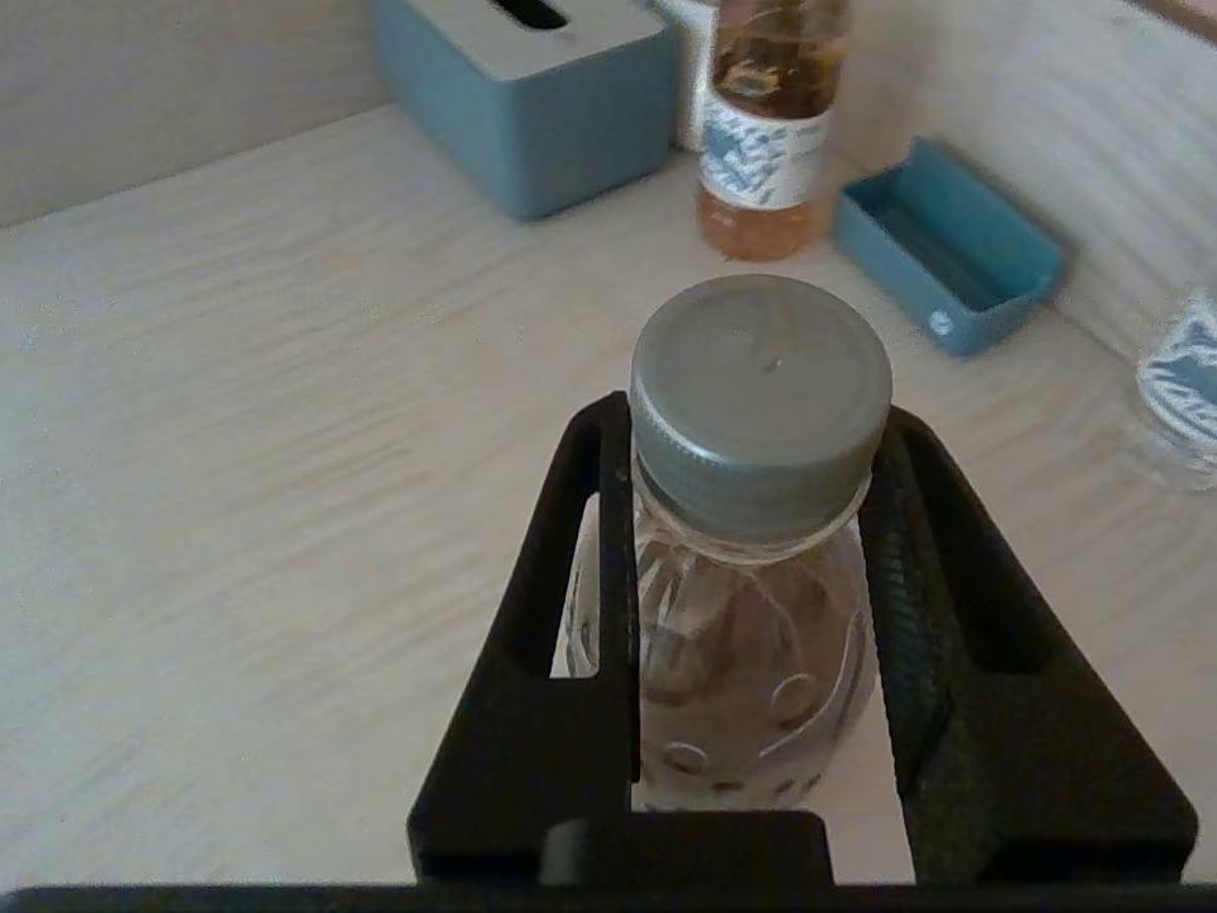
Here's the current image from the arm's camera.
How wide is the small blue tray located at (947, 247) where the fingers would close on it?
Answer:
0.077 m, roughly.
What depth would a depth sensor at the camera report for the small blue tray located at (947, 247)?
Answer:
Close to 0.446 m.
